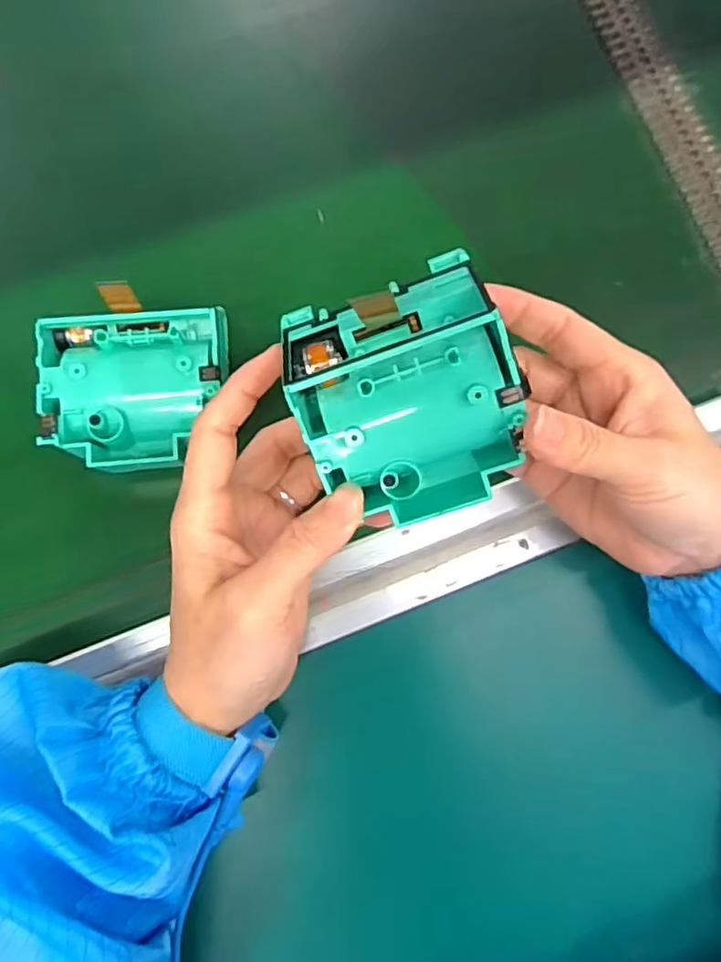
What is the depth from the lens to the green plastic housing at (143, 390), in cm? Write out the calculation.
Edge pixels: (36, 375), (228, 375)
Actual size parallel to the image plane ≈ 8.3 cm
Size in pixels = 228 − 36 = 192 px
Focal length ≈ 630 px
Distance from the camera = focal length × actual size ÷ size in pixels = 630 × 8.3 ÷ 192 = 27.2 cm
